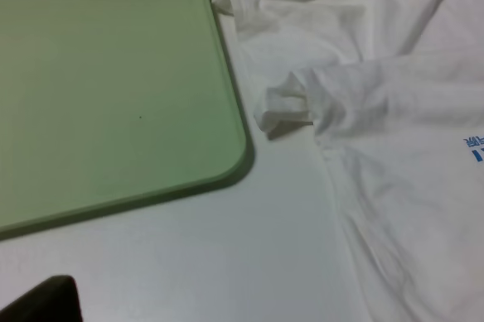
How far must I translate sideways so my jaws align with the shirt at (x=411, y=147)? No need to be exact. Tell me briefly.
117 mm right, more or less.
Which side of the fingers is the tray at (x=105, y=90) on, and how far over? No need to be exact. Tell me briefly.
That's 146 mm left.
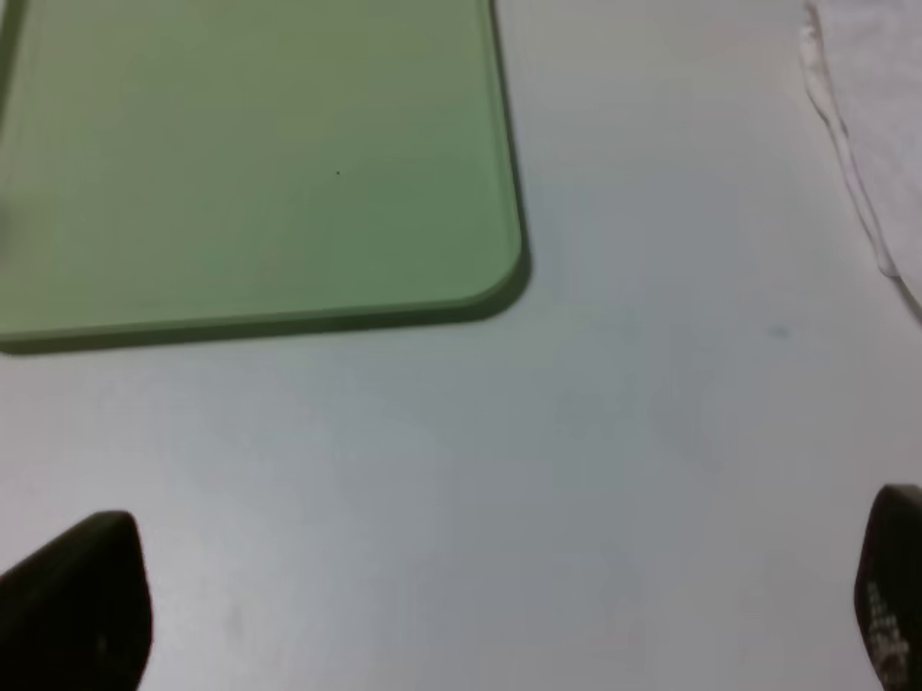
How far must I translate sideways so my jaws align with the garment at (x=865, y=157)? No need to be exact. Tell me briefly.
188 mm right, more or less.
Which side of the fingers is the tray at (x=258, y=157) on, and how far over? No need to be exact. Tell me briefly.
That's 105 mm left.
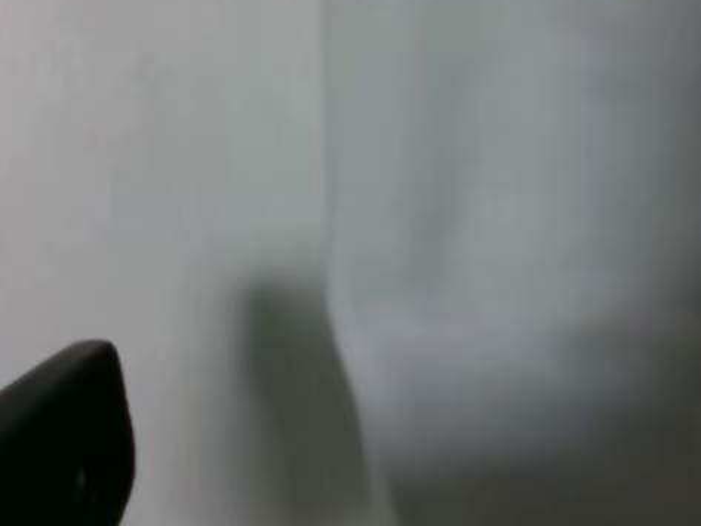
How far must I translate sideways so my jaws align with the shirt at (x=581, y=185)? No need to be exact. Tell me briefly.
14 mm right, more or less.
